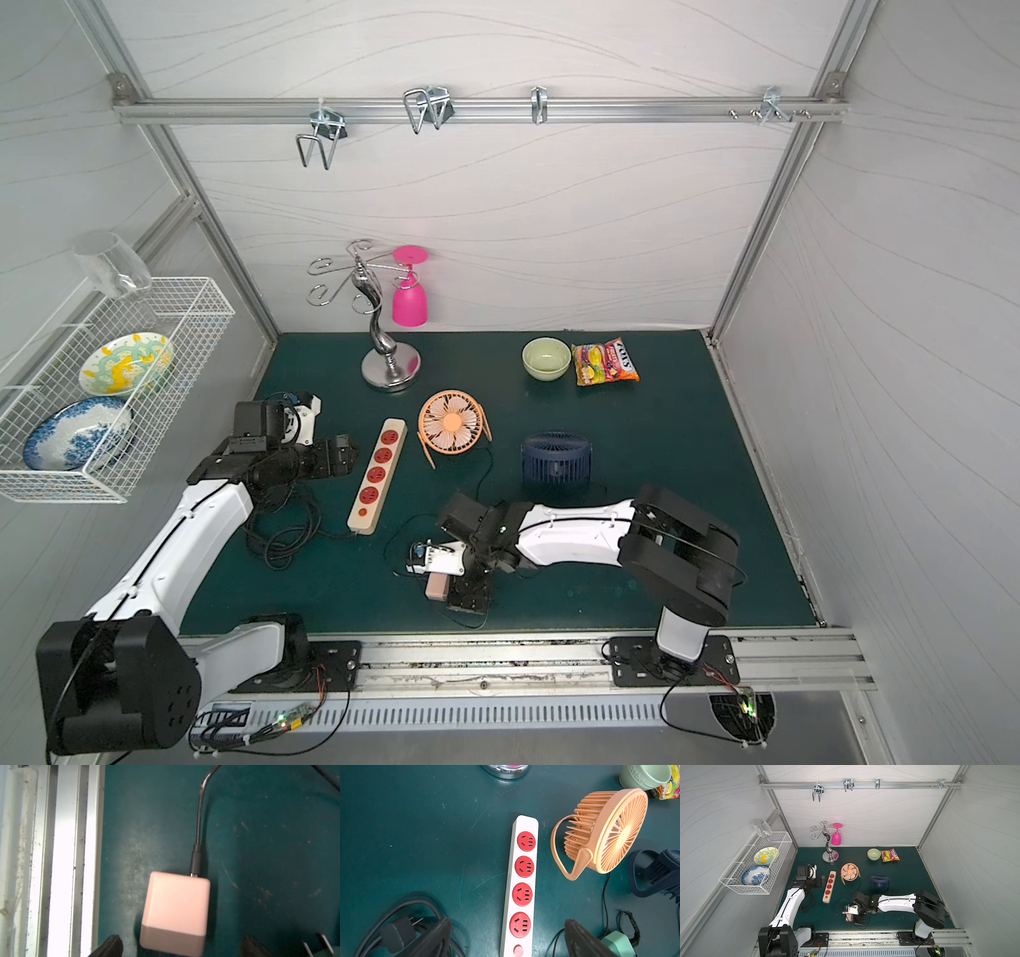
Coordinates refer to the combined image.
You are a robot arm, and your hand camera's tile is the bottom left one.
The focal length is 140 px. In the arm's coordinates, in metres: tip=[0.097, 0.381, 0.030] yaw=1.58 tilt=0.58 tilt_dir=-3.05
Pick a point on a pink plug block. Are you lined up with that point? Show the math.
Pink plug block: at (175, 912)
Where the gripper would land: (184, 946)
Error right in the image ~ -0.006 m
Error up in the image ~ 0.022 m
Image right, in the arm's axes = (cos(yaw), sin(yaw)) = (cos(1.58), sin(1.58)) = (-0.009, 1.000)
Image up, in the arm's axes = (-sin(yaw), cos(yaw)) = (-1.000, -0.009)
Move = error right * image right + error up * image up = -0.006 * (-0.009, 1.000) + 0.022 * (-1.000, -0.009) = (-0.022, -0.006) m
Target = tip + move = (0.097, 0.381) + (-0.022, -0.006) = (0.075, 0.375) m
Distance to move = sqrt((-0.022)**2 + (-0.006)**2) = 0.023 m
Lined up (within 0.02 m)? 0.023 >= 0.02, so no
